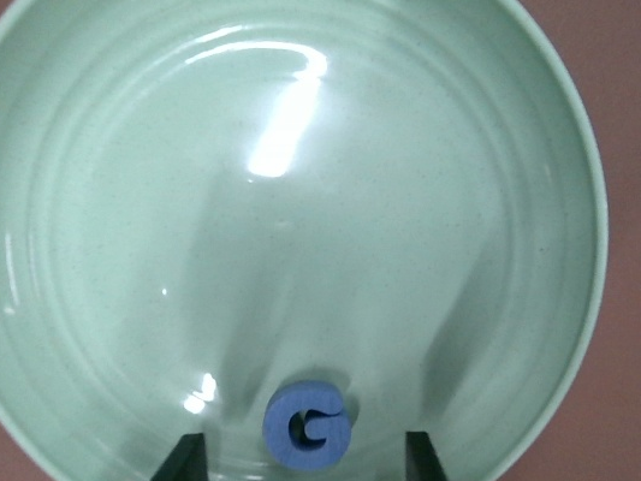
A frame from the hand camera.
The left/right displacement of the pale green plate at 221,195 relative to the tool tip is 0.027 m to the left.
